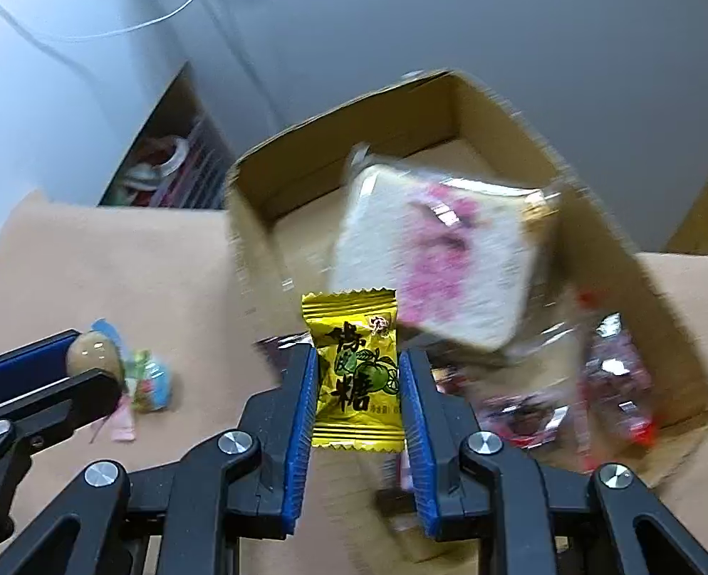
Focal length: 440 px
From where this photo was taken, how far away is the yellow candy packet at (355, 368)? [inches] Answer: 4.8 inches
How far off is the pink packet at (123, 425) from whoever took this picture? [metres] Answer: 0.262 metres
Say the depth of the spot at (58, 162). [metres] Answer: 0.470 metres
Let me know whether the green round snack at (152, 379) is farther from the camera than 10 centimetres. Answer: Yes
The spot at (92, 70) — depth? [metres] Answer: 0.483 metres
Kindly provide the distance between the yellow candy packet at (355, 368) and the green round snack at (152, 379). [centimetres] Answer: 18.6 centimetres
